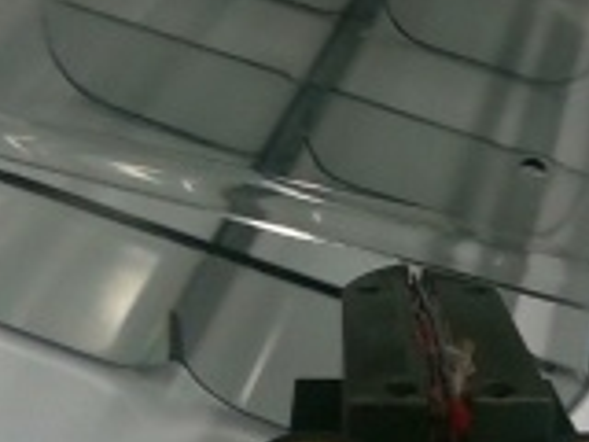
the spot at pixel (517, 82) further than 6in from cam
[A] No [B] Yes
B
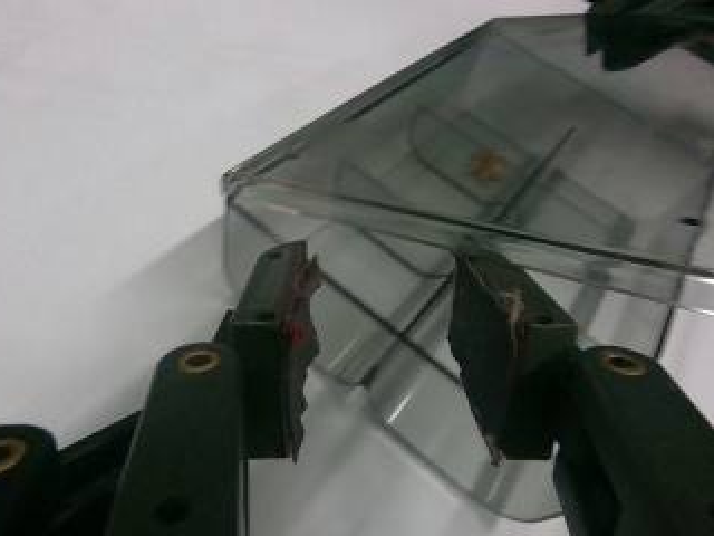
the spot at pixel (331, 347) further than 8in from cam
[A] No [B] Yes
A
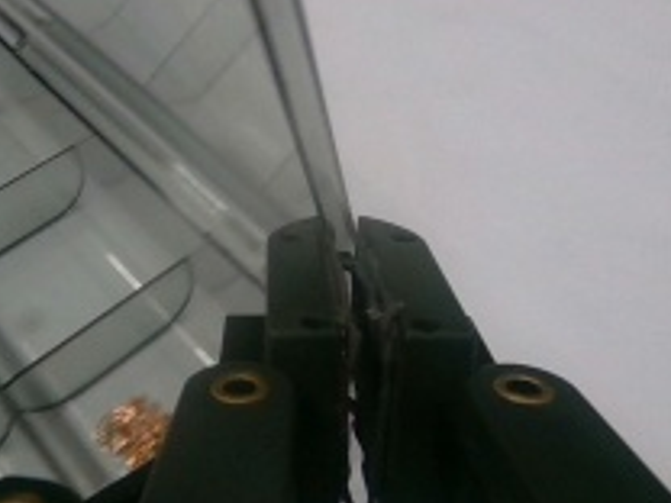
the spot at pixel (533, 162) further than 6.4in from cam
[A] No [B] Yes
B
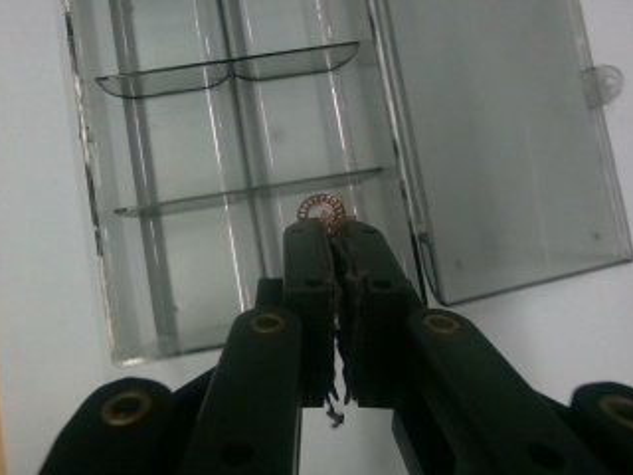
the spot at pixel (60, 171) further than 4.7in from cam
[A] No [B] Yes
B
